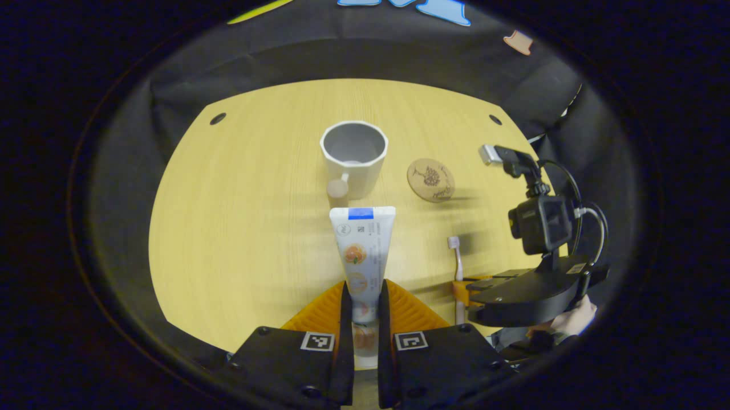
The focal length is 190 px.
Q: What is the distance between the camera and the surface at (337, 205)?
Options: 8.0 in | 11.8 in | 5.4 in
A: 8.0 in
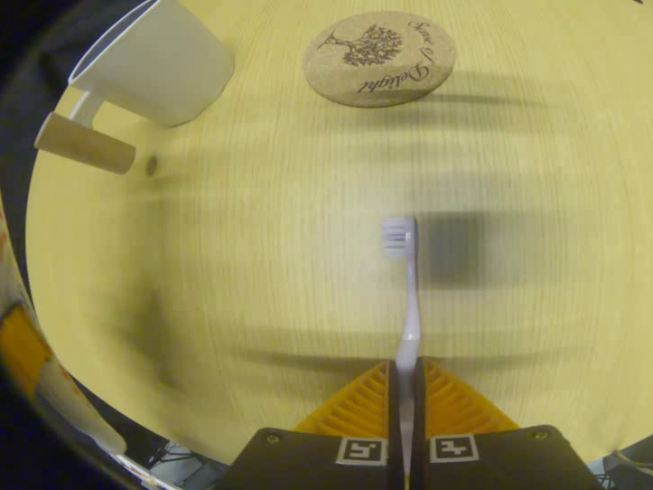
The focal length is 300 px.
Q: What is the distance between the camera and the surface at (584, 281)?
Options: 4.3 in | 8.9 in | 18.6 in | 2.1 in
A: 4.3 in
